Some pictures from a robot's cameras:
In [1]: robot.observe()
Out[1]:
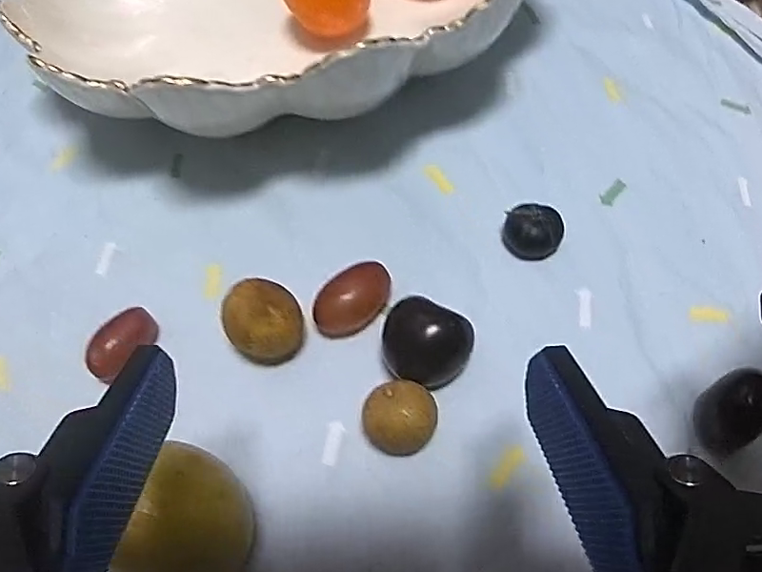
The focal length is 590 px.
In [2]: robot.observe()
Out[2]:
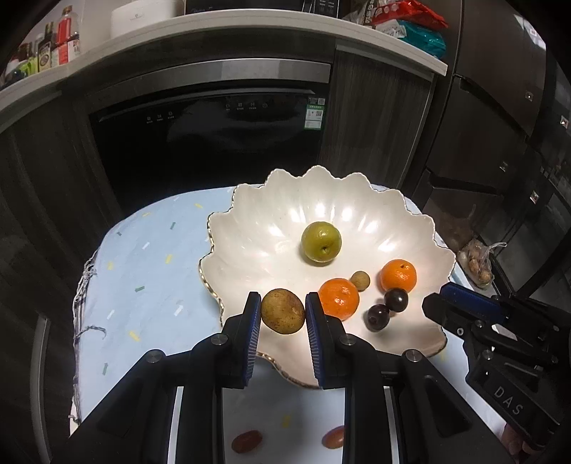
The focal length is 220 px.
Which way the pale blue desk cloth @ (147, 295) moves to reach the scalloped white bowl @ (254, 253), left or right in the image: right.
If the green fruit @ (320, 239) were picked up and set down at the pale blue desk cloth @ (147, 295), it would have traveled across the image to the left.
